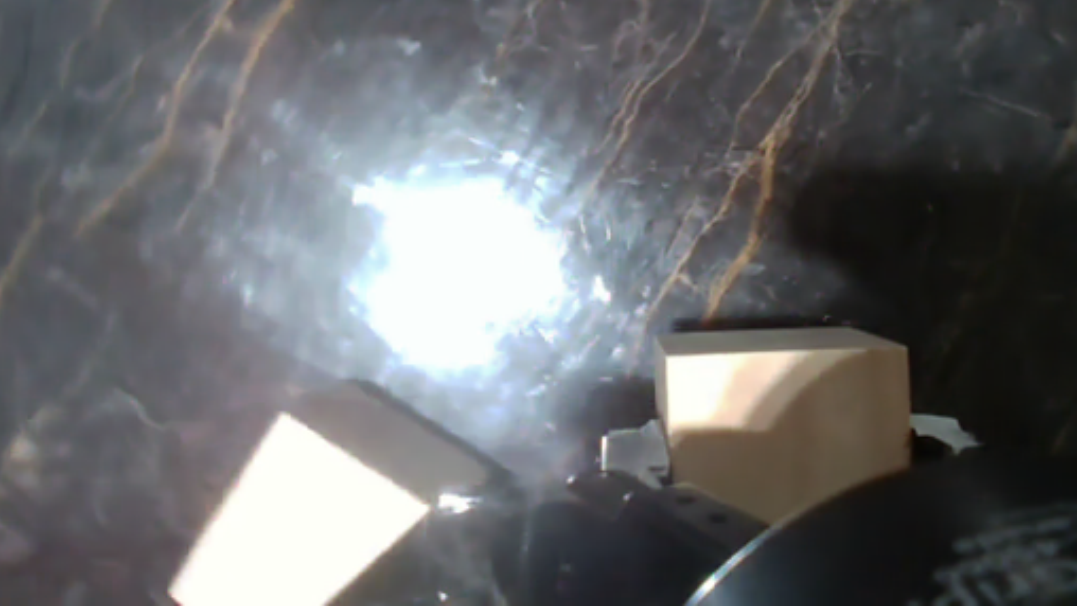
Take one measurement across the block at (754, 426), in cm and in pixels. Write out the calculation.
Actual size ≈ 4.7 cm
Edge pixels: (665, 429), (909, 421)
Apparent size = √((909 − 665)² + (429 − 421)²) = 244 px
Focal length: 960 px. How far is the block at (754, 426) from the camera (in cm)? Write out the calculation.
Depth = focal length × actual size ÷ apparent size = 960 × 4.7 ÷ 244 = 18.5 cm
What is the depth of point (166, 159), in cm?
27.2
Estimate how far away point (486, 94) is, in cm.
27.1
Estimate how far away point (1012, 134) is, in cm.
26.9
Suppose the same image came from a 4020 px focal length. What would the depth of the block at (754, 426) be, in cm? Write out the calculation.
Depth = focal length × actual size ÷ apparent size = 4020 × 4.7 ÷ 244 = 77.4 cm
